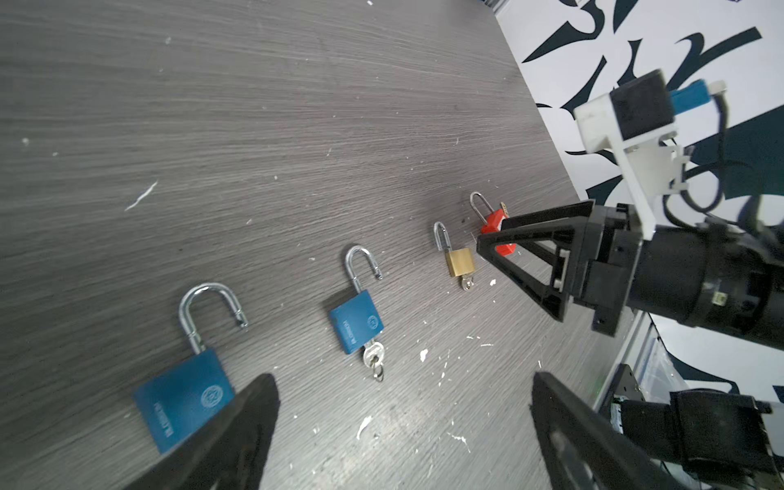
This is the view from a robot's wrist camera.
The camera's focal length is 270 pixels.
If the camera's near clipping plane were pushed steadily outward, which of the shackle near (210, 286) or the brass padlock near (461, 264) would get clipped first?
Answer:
the shackle
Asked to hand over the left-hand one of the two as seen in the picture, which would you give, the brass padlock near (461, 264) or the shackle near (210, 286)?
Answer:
the shackle
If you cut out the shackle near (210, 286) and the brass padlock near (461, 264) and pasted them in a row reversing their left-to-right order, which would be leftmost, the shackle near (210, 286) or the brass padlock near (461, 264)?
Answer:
the brass padlock
